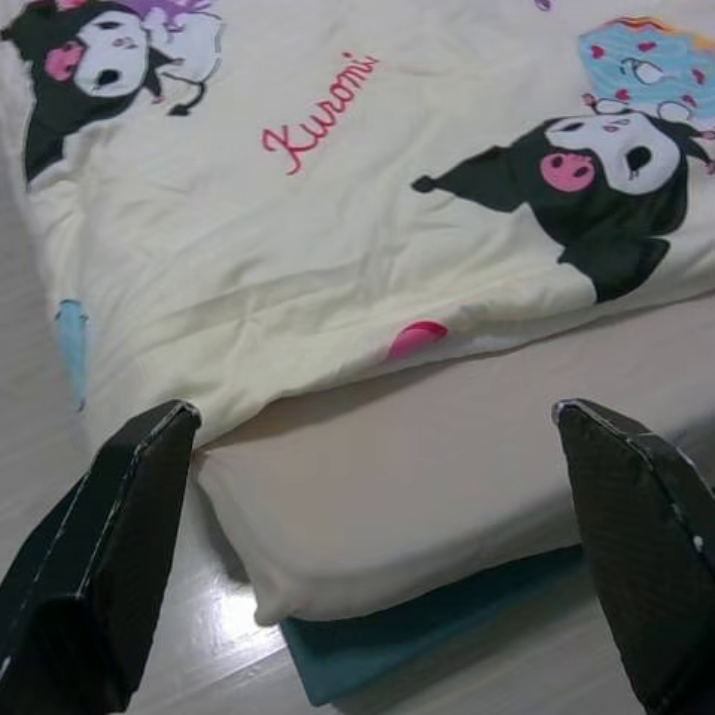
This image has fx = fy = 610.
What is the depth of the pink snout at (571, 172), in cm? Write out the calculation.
Actual size ≈ 4.0 cm
Edge pixels: (541, 172), (595, 172)
Size in pixels = 595 − 541 = 54 px
Depth = focal length × actual size ÷ size in pixels = 610 × 4.0 ÷ 54 = 45.2 cm
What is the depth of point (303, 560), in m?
0.396
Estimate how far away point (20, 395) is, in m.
0.886
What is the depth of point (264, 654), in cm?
71.6
